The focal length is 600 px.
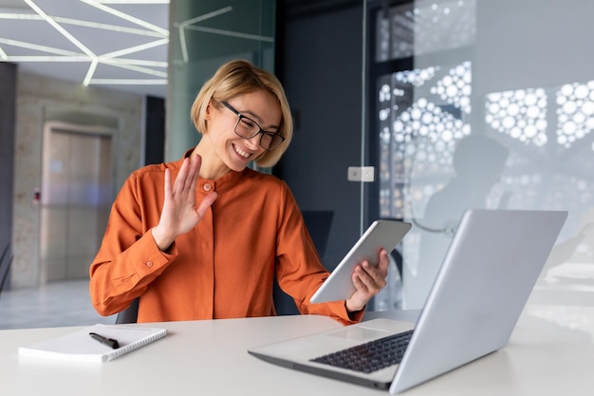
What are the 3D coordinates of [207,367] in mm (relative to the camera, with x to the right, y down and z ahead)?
(-142, 269, 954)

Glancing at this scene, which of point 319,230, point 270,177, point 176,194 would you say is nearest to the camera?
point 176,194

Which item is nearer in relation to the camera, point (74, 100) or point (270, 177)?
point (270, 177)

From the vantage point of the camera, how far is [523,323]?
1.44 meters

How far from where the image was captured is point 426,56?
341 cm

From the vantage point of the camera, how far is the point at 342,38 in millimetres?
3990

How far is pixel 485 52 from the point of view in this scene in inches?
125

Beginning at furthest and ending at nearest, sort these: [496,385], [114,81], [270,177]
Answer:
1. [114,81]
2. [270,177]
3. [496,385]

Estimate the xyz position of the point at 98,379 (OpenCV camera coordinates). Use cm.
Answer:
(-29, 27, 89)

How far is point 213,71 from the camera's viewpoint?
4.11m

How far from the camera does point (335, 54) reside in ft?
13.2

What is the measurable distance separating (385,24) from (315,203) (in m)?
1.25

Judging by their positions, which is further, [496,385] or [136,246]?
[136,246]

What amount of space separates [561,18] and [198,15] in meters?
2.29

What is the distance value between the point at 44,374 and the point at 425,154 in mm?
2761

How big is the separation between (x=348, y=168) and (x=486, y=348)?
281 cm

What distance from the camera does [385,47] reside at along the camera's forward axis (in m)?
3.54

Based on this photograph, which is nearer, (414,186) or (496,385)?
(496,385)

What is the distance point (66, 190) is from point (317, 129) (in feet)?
19.9

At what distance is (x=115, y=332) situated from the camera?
116 centimetres

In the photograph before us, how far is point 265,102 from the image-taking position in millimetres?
1729

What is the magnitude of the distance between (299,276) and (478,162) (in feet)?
5.78

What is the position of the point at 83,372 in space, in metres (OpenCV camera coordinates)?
(-0.33, 0.27, 0.92)
